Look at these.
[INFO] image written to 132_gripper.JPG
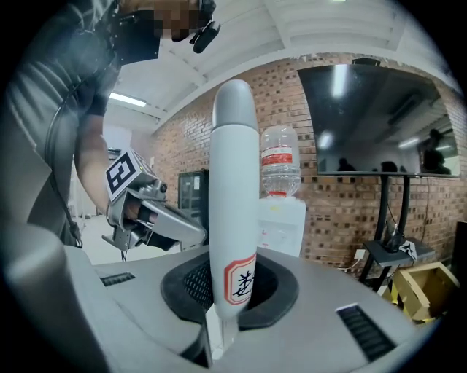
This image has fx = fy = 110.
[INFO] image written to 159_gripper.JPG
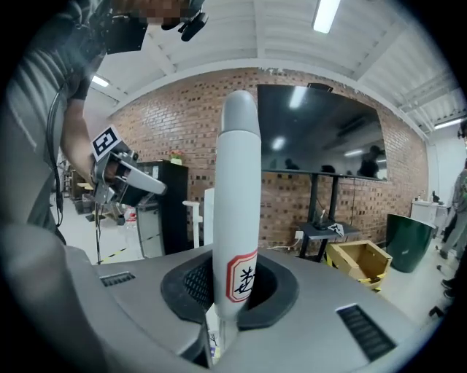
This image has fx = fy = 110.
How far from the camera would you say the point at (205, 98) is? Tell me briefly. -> Somewhere near 1.24 metres.
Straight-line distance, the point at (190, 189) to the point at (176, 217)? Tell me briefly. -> approx 0.37 metres
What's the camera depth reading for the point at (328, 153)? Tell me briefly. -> Roughly 0.65 metres.
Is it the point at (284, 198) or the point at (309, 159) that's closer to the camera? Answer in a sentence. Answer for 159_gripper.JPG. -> The point at (309, 159) is the nearer one.
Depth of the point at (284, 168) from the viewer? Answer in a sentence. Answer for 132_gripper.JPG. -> It's roughly 0.61 metres from the lens.
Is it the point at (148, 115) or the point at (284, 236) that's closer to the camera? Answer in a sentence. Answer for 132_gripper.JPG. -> The closer one is the point at (284, 236).
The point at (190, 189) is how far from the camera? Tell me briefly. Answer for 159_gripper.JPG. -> About 1.29 metres.
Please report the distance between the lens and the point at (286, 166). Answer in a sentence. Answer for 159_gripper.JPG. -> It's roughly 0.72 metres from the lens.
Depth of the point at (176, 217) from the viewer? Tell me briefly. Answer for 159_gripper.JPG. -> Maybe 1.06 metres.
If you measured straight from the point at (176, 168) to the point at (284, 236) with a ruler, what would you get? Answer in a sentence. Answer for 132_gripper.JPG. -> They're about 2.00 metres apart.
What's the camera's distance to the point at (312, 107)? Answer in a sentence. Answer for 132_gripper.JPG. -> The depth is 0.48 metres.
